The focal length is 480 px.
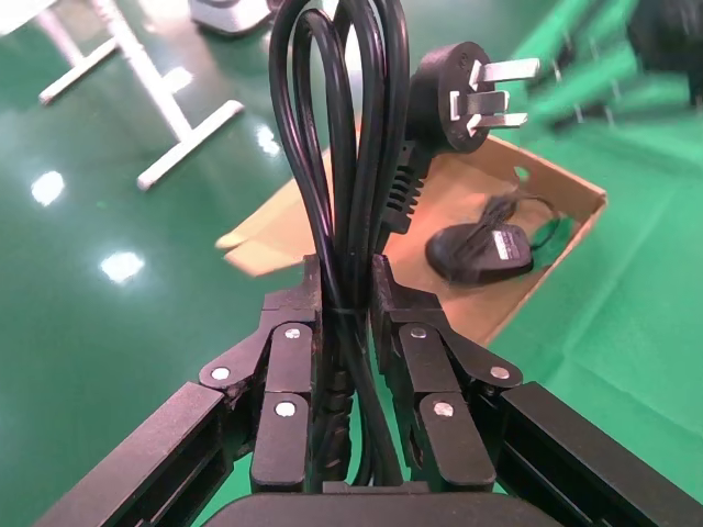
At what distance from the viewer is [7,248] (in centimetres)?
61.5

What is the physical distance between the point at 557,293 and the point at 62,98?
79.3 centimetres

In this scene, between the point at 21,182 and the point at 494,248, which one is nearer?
the point at 494,248

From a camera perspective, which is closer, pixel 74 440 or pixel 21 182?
pixel 74 440

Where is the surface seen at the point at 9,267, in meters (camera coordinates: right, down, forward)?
(-0.452, 0.005, 0.598)

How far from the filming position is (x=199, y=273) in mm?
544

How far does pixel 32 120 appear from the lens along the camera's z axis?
74.2 cm

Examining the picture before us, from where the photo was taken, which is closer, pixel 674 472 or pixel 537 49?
pixel 674 472

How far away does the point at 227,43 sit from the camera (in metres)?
0.749

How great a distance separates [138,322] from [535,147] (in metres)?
0.494

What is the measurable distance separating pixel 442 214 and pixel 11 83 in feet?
2.620

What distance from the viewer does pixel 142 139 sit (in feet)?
2.204

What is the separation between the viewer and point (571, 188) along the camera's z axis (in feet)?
1.542

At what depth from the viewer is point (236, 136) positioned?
25.30 inches

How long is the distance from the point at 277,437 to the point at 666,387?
43.5 centimetres

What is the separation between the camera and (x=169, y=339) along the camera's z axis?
50.8 cm

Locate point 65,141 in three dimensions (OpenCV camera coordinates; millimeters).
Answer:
(-439, -188, 703)
